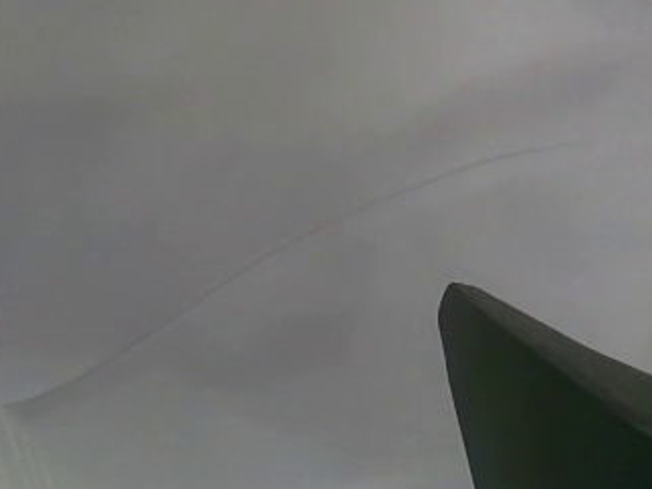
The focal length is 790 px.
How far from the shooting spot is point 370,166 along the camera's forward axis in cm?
19.4

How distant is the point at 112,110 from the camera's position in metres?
0.18

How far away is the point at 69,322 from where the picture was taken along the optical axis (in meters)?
0.19

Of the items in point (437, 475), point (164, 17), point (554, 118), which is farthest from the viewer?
point (437, 475)

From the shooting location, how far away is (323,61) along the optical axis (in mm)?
186

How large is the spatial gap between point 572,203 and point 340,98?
0.211 ft

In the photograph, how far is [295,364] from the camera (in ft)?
0.67

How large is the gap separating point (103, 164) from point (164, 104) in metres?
0.02

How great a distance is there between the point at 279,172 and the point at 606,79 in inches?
3.21

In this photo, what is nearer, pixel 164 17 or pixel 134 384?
pixel 164 17

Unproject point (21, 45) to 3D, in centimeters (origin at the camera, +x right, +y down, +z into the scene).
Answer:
(-7.1, -4.6, 17.4)

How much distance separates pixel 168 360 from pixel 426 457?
74 millimetres

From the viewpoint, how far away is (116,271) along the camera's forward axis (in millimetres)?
191

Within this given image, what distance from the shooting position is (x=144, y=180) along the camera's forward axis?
18.7cm

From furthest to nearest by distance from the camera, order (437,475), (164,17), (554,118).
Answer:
(437,475) > (554,118) > (164,17)

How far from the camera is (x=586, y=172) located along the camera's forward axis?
20.3cm

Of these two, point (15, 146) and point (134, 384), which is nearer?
point (15, 146)

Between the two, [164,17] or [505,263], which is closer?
[164,17]

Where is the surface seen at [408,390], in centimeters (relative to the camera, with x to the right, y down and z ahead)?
(2.1, 3.8, 21.2)

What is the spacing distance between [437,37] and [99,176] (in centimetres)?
8.7

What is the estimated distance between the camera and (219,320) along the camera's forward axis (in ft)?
0.65

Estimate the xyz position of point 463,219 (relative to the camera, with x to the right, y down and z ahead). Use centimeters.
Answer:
(3.3, -0.6, 20.2)

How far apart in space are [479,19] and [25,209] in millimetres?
118
